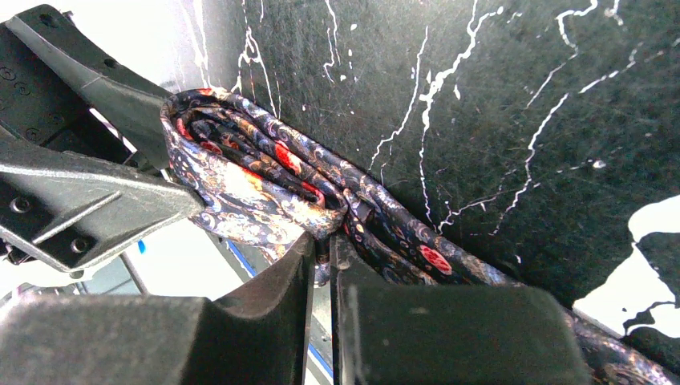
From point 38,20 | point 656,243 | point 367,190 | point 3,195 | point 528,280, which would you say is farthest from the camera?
point 38,20

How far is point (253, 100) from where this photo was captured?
0.544 ft

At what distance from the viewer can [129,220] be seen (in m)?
0.165

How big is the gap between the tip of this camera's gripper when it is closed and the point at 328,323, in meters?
0.114

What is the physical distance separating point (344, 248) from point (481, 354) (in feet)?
0.292

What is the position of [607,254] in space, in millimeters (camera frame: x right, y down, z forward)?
(57, 13, 74)

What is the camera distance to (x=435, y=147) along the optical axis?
3.77 inches

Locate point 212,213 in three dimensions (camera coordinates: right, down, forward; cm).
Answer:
(-5.8, 0.8, 15.7)

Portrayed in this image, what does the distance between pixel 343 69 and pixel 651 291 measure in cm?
9.5

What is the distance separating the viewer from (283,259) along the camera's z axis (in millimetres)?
107

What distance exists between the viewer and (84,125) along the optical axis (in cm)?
19.5

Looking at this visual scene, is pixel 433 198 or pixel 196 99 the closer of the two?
pixel 433 198

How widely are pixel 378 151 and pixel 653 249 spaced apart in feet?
0.239

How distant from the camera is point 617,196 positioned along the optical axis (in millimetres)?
67

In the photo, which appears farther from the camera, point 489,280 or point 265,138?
point 265,138

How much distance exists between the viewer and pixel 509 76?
0.237ft

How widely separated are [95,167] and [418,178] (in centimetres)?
13.5

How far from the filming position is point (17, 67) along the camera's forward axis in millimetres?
168

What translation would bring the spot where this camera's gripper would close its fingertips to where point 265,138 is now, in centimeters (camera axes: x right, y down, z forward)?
(-2.6, -4.4, 0.9)

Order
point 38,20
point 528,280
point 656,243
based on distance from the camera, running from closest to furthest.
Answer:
1. point 656,243
2. point 528,280
3. point 38,20

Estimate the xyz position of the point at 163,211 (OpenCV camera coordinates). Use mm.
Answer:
(-81, 7, 159)

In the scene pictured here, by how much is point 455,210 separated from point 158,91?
0.547 ft

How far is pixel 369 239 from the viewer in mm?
127

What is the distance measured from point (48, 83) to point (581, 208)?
0.780ft

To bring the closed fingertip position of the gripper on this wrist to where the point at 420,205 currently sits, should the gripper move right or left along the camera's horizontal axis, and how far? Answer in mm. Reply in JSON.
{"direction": "right", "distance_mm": 33}

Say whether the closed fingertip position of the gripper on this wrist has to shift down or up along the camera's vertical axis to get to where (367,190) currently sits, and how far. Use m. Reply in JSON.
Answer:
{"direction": "up", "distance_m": 0.020}
